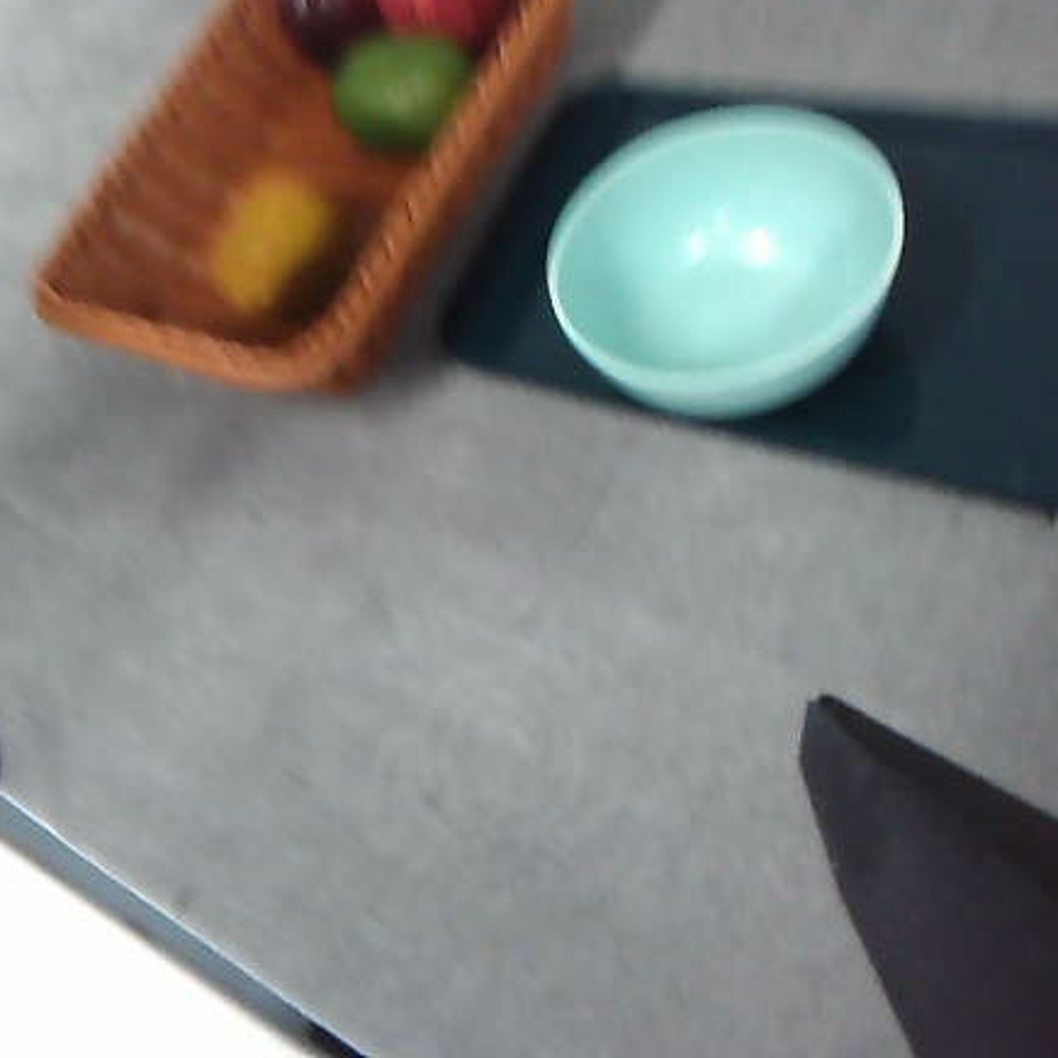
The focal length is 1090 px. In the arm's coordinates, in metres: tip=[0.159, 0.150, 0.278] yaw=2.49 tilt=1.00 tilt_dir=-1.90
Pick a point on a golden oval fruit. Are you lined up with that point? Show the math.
Golden oval fruit: at (273, 239)
Where the gripper would land if it went straight down: (788, 1001)
Gap right in the image ≈ -0.154 m
Gap up in the image ≈ 0.301 m
Image right, in the arm's axes = (cos(yaw), sin(yaw)) = (cos(2.49), sin(2.49)) = (-0.795, 0.606)
Image up, in the arm's axes = (-sin(yaw), cos(yaw)) = (-0.606, -0.795)
Move = gap right × image right + gap up × image up = -0.154 × (-0.795, 0.606) + 0.301 × (-0.606, -0.795) = (-0.060, -0.333) m
New position = tip + move = (0.159, 0.150) + (-0.060, -0.333) = (0.099, -0.183) m
Length of the move = √((-0.060)² + (-0.333)²) = 0.338 m
Lined up (within 0.02 m)? 0.338 ≥ 0.02, so no
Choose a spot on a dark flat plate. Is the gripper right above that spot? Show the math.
Dark flat plate: at (1015, 353)
Where the gripper would land if it went straight down: (788, 1001)
Gap right in the image ≈ 0.111 m
Gap up in the image ≈ 0.199 m
Image right, in the arm's axes = (cos(yaw), sin(yaw)) = (cos(2.49), sin(2.49)) = (-0.795, 0.606)
Image up, in the arm's axes = (-sin(yaw), cos(yaw)) = (-0.606, -0.795)
Move = gap right × image right + gap up × image up = 0.111 × (-0.795, 0.606) + 0.199 × (-0.606, -0.795) = (-0.209, -0.091) m
New position = tip + move = (0.159, 0.150) + (-0.209, -0.091) = (-0.050, 0.059) m
Length of the move = √((-0.209)² + (-0.091)²) = 0.228 m
Lined up (within 0.02 m)? 0.228 ≥ 0.02, so no
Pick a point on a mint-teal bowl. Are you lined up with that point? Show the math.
Mint-teal bowl: at (723, 259)
Where the gripper would land if it went straight down: (788, 1001)
Gap right in the image ≈ 0.024 m (measured parallel to the ground, though from here the point appears left of the landing spot)
Gap up in the image ≈ 0.265 m
Image right, in the arm's axes = (cos(yaw), sin(yaw)) = (cos(2.49), sin(2.49)) = (-0.795, 0.606)
Image up, in the arm's axes = (-sin(yaw), cos(yaw)) = (-0.606, -0.795)
Move = gap right × image right + gap up × image up = 0.024 × (-0.795, 0.606) + 0.265 × (-0.606, -0.795) = (-0.180, -0.196) m
New position = tip + move = (0.159, 0.150) + (-0.180, -0.196) = (-0.021, -0.046) m
Length of the move = √((-0.180)² + (-0.196)²) = 0.266 m
Lined up (within 0.02 m)? 0.266 ≥ 0.02, so no
